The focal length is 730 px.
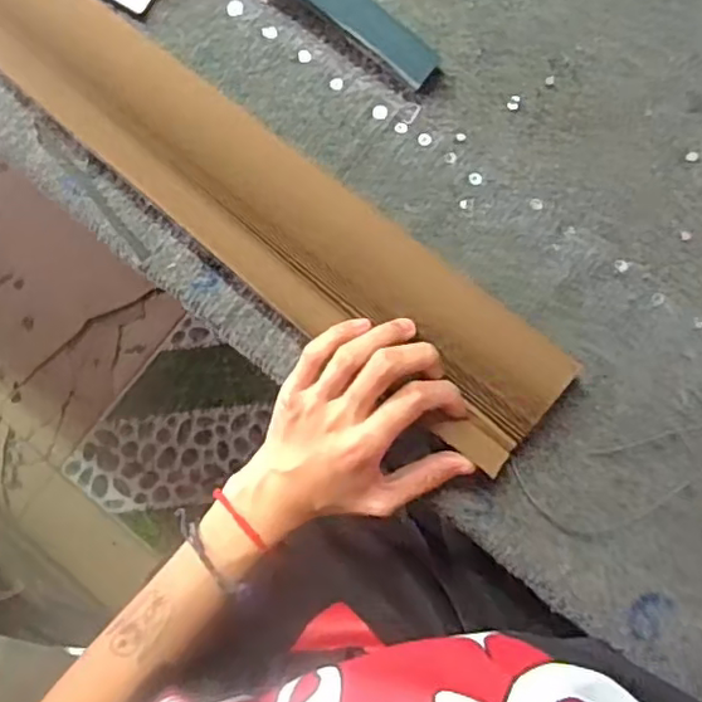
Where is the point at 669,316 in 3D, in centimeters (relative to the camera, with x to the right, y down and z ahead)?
(17.2, -2.1, 42.0)

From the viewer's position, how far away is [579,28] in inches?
16.94

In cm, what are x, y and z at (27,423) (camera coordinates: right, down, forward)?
(-62.1, 13.3, 133.7)

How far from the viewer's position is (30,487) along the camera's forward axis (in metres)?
1.326

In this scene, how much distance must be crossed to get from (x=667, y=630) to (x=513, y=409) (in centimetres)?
14.1

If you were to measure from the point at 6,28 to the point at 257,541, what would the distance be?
0.333m

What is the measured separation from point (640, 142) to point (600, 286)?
0.086 metres

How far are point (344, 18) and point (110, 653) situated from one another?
37.6 centimetres

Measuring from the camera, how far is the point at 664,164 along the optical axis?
16.82 inches

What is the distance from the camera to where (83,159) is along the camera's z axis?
0.423m

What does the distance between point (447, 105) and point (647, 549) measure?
10.63 inches

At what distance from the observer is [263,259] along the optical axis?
400 mm

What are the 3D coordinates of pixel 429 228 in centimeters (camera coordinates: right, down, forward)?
(4.2, -7.3, 42.4)

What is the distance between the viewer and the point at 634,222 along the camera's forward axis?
0.425 m

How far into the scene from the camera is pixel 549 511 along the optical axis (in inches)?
16.32

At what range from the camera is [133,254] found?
0.419m

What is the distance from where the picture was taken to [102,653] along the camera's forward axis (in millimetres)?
390
